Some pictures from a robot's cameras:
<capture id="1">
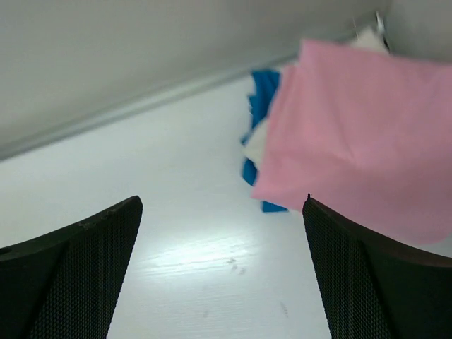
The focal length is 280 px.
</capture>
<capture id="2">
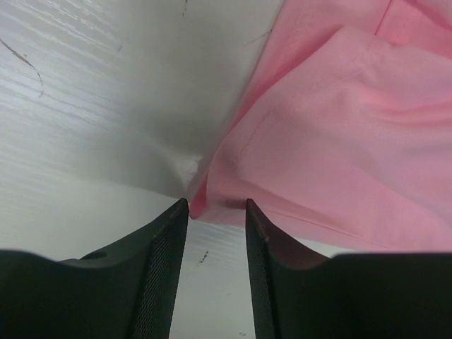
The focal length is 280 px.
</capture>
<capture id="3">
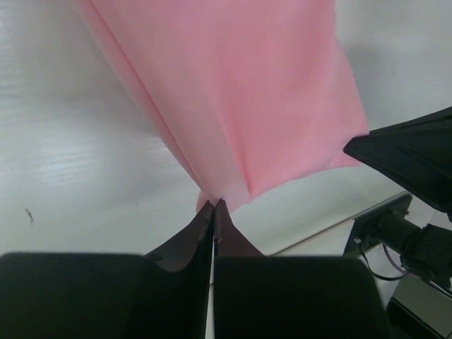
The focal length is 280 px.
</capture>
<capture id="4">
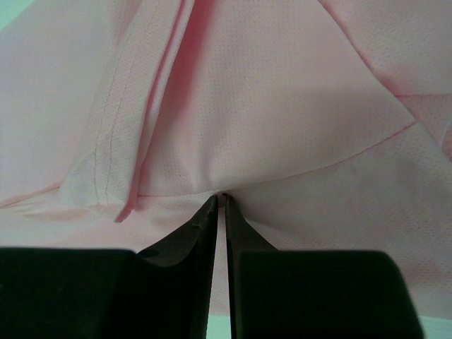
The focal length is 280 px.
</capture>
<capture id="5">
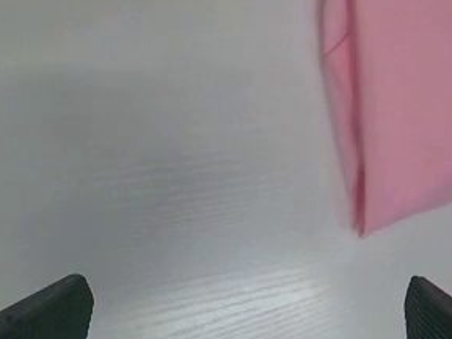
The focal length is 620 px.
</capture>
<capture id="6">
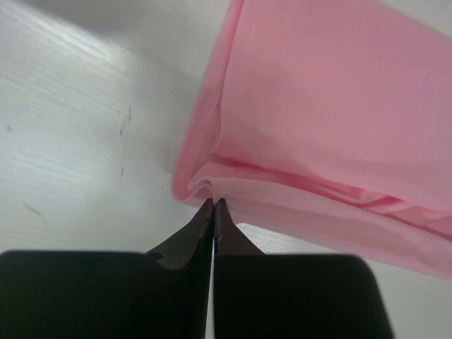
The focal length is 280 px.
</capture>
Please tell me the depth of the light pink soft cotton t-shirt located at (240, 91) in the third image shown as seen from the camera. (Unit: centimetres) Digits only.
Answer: 19.8
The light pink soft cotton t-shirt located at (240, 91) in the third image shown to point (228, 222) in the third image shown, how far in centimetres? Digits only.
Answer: 12.0
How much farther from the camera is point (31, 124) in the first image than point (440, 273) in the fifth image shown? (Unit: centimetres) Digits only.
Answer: 15.4
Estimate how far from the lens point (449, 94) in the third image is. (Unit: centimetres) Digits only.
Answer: 49.3
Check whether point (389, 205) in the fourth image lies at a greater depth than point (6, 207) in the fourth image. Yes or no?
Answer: no
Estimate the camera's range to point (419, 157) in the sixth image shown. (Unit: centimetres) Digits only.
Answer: 26.0
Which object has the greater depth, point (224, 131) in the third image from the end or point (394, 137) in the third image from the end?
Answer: point (224, 131) in the third image from the end
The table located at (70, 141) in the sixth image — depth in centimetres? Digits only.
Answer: 18.6
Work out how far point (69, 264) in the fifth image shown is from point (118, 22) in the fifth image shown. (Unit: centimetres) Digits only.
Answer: 10.1
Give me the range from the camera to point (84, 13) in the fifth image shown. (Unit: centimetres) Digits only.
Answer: 24.8
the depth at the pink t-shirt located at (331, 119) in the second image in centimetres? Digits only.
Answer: 13.9
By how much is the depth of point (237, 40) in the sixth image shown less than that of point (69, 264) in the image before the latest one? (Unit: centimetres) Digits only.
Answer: 6.8
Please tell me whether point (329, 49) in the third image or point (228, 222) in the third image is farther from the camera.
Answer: point (329, 49) in the third image
